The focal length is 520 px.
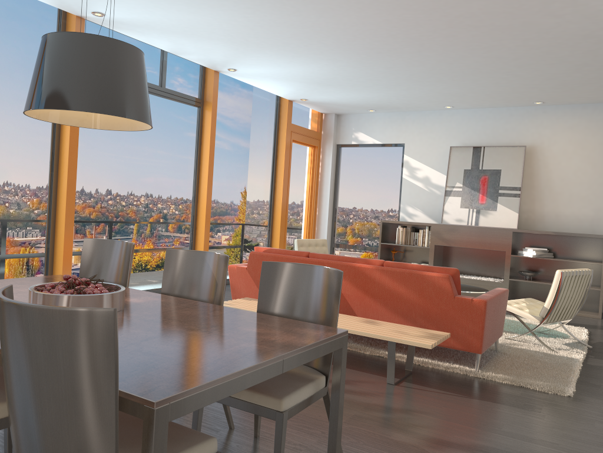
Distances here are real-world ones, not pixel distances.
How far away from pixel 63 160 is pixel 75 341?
4815mm

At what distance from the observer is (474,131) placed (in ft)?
29.1

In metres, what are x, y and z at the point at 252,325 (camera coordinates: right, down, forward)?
(-0.22, 0.47, 2.37)

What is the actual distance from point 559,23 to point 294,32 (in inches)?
102

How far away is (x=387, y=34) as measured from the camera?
18.0ft

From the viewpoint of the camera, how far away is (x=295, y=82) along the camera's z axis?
309 inches

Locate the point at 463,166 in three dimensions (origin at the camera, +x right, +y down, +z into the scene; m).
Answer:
(2.71, -0.93, 8.75)

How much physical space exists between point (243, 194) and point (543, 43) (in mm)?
4828

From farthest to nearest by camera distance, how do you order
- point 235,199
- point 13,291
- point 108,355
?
1. point 235,199
2. point 13,291
3. point 108,355

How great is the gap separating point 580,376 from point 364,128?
6419mm

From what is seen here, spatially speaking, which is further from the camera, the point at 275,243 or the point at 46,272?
the point at 275,243

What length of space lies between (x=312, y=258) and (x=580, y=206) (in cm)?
526

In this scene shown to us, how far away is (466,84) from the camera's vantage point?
23.9ft

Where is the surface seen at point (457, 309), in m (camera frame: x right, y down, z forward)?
(1.26, 0.70, 4.21)

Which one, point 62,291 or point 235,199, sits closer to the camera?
point 62,291

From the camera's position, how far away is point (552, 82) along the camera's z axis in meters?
6.92

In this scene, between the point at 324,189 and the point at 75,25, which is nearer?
the point at 75,25

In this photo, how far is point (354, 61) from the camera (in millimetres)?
6557

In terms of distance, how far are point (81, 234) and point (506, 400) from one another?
4715mm

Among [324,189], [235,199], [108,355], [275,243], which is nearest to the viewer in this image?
[108,355]

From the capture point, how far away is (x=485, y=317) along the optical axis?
4.12 meters

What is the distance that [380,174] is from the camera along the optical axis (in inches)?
387

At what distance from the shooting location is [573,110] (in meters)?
8.09
